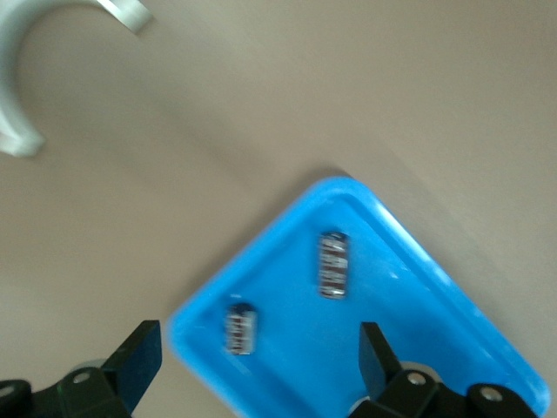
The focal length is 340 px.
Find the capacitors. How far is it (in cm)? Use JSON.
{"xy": [242, 327], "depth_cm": 34.3}
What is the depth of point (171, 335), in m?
0.35
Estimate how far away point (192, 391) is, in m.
0.40
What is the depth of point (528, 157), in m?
0.32
